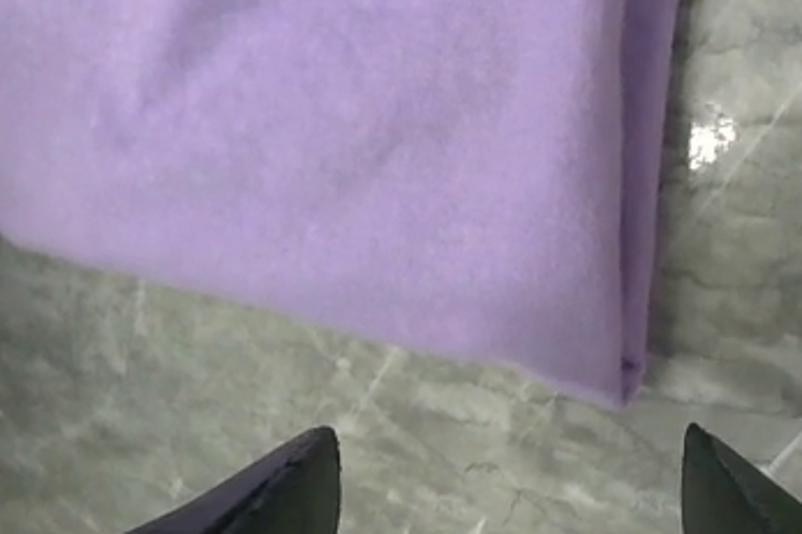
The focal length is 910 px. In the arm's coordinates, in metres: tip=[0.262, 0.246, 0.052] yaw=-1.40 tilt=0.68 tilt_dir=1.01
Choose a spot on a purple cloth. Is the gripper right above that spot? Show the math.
Purple cloth: at (306, 54)
Spot straight below the gripper: (588, 383)
Error right in the picture ≈ -0.058 m
Error up in the picture ≈ 0.057 m
Picture right, in the arm's axes = (cos(yaw), sin(yaw)) = (cos(-1.40), sin(-1.40)) = (0.170, -0.985)
Picture up, in the arm's axes = (-sin(yaw), cos(yaw)) = (0.985, 0.170)
Move = error right × picture right + error up × picture up = -0.058 × (0.170, -0.985) + 0.057 × (0.985, 0.170) = (0.046, 0.067) m
Target = tip + move = (0.262, 0.246) + (0.046, 0.067) = (0.308, 0.313) m
Length of the move = √(0.046² + 0.067²) = 0.081 m
Lined up (within 0.02 m)? 0.081 ≥ 0.02, so no
